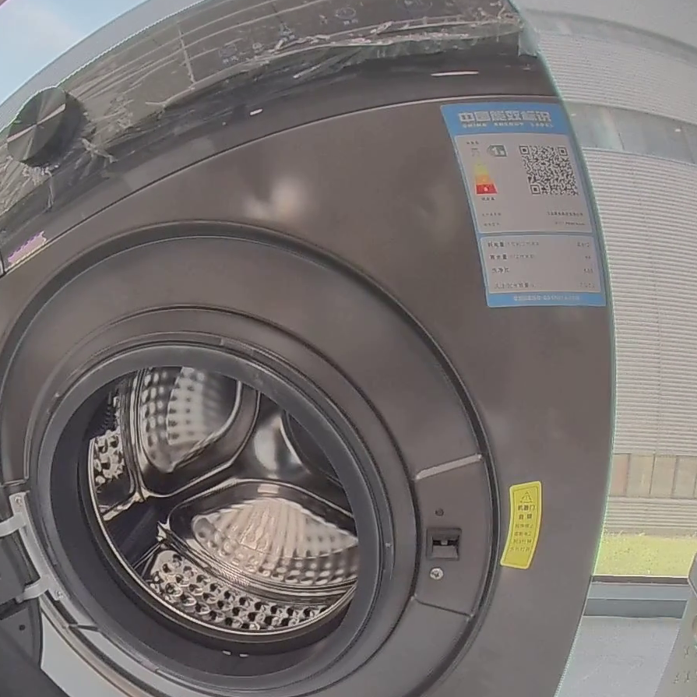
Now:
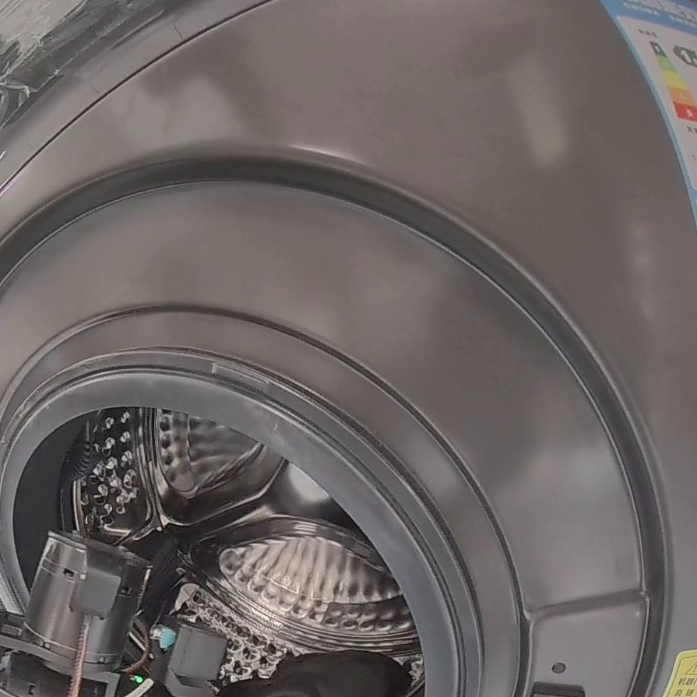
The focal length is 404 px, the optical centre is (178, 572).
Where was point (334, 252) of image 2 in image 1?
[289, 281]
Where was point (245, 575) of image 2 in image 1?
[216, 540]
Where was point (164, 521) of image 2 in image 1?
[145, 494]
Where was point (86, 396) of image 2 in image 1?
[133, 360]
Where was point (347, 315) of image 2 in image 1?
[296, 313]
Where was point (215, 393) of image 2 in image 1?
[221, 357]
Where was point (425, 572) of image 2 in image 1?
[346, 454]
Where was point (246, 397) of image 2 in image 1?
[240, 359]
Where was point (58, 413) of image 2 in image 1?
[109, 372]
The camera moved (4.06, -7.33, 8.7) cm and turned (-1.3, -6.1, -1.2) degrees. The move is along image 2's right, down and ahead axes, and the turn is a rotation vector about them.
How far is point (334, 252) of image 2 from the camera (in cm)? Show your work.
Same point in image 1: (289, 281)
Lens distortion: too large to triangulate
Depth by eye ≈ 9.1 cm
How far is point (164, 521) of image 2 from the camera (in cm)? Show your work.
Same point in image 1: (145, 494)
Lens distortion: small
Without the rotation = (145, 494) rotated by (1.3, 6.1, 1.2) degrees = (190, 484)
Shift in y = 484 - 521 = -37 px
Pixels from centre = 484 - 572 = -88 px
Depth = (focal length × move down - pixels from centre × move ahead) / shift = (404 × (-7.33) - (-88) × 8.7) / (-37) = (-2961.32 - (-765.6)) / (-37) = -2195.72 / (-37) = 59.3 cm
